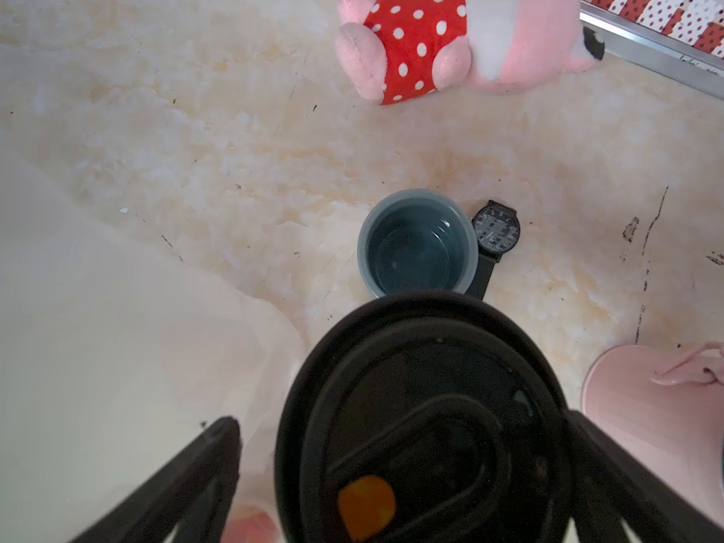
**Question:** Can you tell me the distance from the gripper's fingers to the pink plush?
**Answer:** Estimated at 25 centimeters.

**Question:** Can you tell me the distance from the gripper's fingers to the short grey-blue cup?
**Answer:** Estimated at 18 centimeters.

